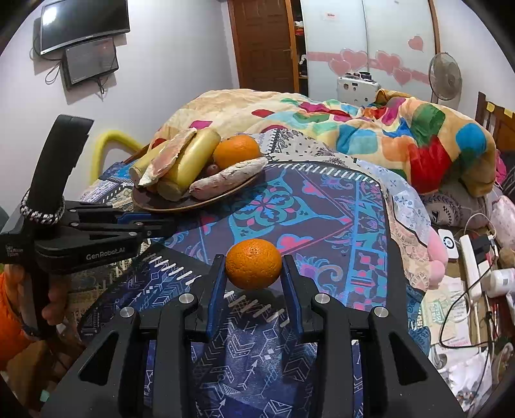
**Question:** If the robot was trying to centre the brown plate at (147, 201), did its aim overshoot to the right?
**Answer:** yes

**Question:** Using clock directions with 12 straight ahead, is the brown plate at (147, 201) nearer 3 o'clock or 9 o'clock for someone in front of the camera facing it?
**Answer:** 3 o'clock

